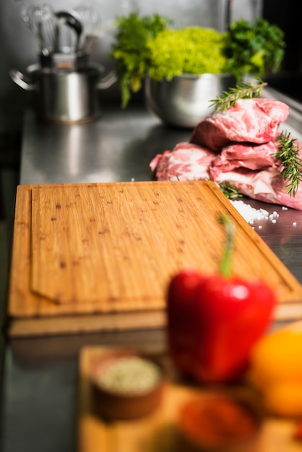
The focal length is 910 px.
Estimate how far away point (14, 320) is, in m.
0.785
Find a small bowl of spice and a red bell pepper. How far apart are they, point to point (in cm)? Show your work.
Small bowl of spice: at (219, 423), depth ≈ 66.8 cm
Red bell pepper: at (216, 320), depth ≈ 69.3 cm
Difference in the image plane ≈ 7.3 cm
Depth difference = 69.3 - 66.8 = 2.5 cm
Total distance = sqrt(difference in the image plane^2 + depth difference^2) = sqrt(7.3^2 + 2.5^2) = 7.7 cm
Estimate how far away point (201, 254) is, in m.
0.871
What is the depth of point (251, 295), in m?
0.693
